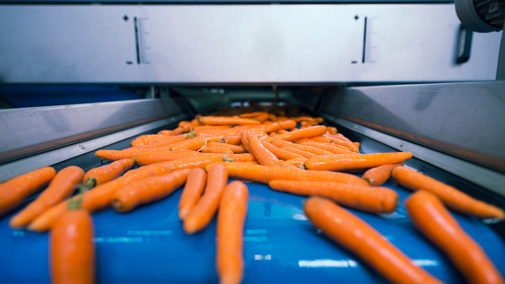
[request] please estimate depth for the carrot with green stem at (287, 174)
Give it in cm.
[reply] About 29cm
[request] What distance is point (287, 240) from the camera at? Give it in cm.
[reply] About 21cm
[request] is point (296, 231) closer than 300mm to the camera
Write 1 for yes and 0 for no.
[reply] 1
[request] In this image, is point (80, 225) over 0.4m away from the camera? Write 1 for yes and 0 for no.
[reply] 0
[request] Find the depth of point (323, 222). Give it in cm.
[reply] About 21cm
